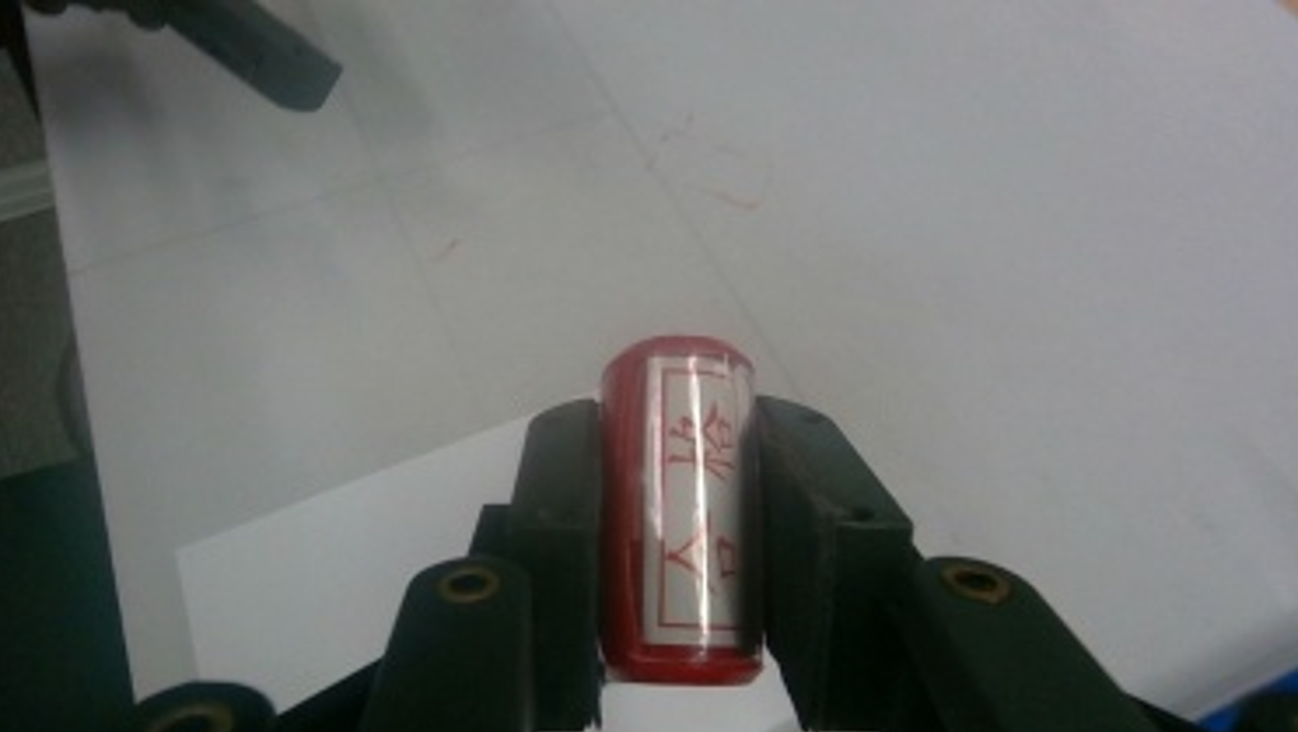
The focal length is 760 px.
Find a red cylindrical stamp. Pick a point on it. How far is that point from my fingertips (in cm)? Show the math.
Where the fingertips would meet: pixel (667, 463), depth: about 11.2 cm
Red cylindrical stamp: pixel (683, 621), depth: about 8.6 cm
Forward = object depth - fingertip depth = 8.6 - 11.2 = -2.6 cm
Right of the fingertips: about 0.0 cm
Down from the fingertips: about 1.6 cm
Straight-line distance = sqrt(forward^2 + right^2 + down^2) = sqrt((-2.6)^2 + 0.0^2 + 1.6^2) = 3.1 cm
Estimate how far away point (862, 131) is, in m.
0.29
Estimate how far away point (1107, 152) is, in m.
0.29
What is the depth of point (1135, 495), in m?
0.22
